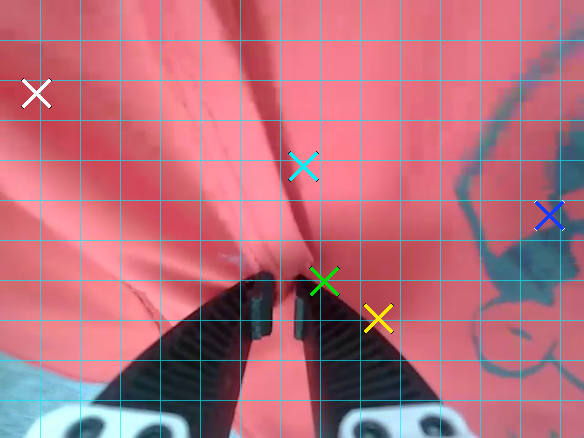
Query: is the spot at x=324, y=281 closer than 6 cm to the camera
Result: No
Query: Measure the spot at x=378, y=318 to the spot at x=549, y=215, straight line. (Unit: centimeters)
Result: 5.7 cm
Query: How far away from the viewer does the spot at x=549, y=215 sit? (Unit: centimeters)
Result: 11.0 cm
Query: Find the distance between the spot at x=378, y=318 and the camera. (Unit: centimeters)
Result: 13.2 cm
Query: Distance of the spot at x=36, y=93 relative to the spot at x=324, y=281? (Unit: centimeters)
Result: 9.2 cm
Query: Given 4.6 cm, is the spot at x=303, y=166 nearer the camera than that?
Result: No
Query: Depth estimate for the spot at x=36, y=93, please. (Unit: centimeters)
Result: 10.2 cm
